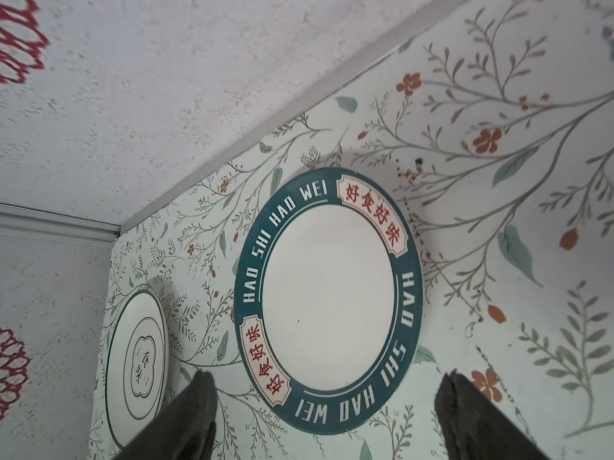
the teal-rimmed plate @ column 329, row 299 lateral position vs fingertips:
Left by 0.3 centimetres
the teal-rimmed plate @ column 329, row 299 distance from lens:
22.8 centimetres
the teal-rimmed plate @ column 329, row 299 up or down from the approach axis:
Down
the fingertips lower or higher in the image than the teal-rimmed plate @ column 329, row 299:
Lower
